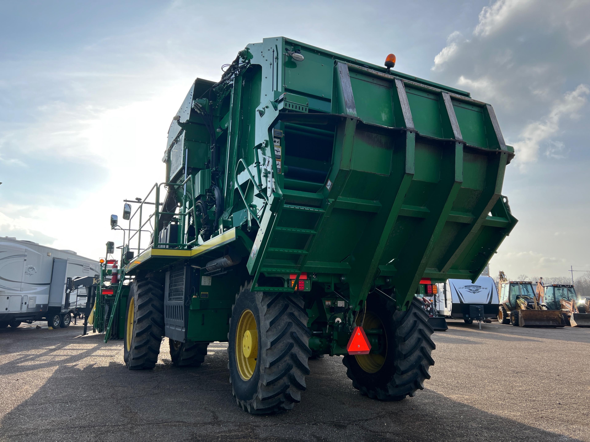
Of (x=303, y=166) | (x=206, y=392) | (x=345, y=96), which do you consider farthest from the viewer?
(x=206, y=392)

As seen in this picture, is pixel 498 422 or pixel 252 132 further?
pixel 252 132

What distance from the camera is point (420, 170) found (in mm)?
4539

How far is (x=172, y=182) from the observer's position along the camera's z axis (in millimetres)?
8797

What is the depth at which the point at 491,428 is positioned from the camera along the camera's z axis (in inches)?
173

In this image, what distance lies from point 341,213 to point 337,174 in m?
0.52

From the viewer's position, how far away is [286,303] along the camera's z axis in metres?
4.67

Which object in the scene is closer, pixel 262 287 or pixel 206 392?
pixel 262 287

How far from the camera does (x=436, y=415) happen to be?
4883mm

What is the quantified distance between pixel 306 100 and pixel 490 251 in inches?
119

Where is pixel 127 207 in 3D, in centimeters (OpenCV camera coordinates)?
(-353, -28, 898)

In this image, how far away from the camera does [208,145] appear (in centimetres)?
732

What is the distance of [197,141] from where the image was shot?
287 inches

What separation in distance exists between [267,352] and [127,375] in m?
4.16

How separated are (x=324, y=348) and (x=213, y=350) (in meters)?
6.45

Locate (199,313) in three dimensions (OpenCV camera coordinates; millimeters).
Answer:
(-1460, 1413, 6508)

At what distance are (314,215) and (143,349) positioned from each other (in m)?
4.94

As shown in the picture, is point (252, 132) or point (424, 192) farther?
point (252, 132)

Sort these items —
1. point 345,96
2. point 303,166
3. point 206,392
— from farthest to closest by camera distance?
point 206,392 > point 303,166 > point 345,96

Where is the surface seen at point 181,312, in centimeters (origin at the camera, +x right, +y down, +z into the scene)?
(-177, 143, 663)

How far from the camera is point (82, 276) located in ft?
67.3

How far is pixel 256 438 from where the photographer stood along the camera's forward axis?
397 cm

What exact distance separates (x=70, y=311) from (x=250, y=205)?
1744cm
